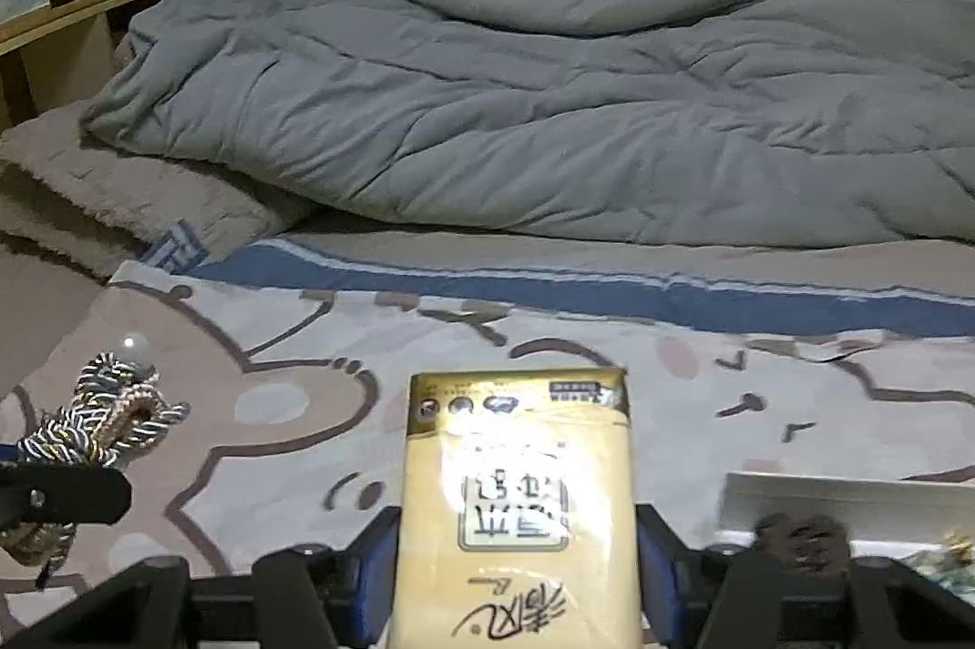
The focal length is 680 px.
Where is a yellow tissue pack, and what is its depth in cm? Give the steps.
Pixel: (516, 552)
Edges: (402, 526), (634, 526)
Size in the image = 634 − 402 = 232 px
True size ≈ 4.2 cm
Distance from the camera = focal length × true size ÷ size in the image = 680 × 4.2 ÷ 232 = 12.3 cm
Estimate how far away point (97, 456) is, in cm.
18.7
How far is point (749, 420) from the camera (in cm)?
45.4
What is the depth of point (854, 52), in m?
0.77
